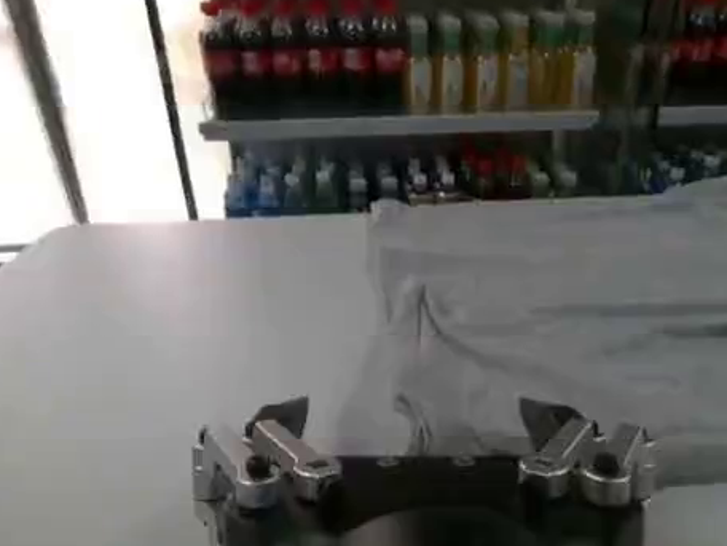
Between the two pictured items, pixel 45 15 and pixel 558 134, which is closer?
pixel 558 134

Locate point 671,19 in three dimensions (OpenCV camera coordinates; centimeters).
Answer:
(59.5, -48.7, 98.8)

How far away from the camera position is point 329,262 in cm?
39.1

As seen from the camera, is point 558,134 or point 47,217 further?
point 47,217

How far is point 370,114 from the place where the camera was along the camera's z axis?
115.8cm

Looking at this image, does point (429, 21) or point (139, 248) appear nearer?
point (139, 248)

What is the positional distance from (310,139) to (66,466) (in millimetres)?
1238

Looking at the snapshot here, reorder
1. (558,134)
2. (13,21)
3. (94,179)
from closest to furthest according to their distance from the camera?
(558,134), (13,21), (94,179)

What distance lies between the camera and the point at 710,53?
3.673ft

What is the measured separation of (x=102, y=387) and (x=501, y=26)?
1116mm

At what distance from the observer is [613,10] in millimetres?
1073

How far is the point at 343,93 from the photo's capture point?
3.801 feet

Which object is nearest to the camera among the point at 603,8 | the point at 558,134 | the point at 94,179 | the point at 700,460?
the point at 700,460

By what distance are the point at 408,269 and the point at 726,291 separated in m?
0.209

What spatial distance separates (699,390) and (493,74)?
1.014 meters

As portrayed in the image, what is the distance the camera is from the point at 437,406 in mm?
251

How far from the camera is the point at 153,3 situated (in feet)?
3.233

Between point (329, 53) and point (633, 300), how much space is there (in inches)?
37.57

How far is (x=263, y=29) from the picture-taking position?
1104 millimetres

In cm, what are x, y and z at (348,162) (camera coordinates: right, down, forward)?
(-3.7, -28.7, 137.3)

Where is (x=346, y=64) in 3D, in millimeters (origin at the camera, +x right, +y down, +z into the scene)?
(-34, -441, 1123)

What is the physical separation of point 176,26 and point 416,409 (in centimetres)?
165.5

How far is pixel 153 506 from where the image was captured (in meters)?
0.208
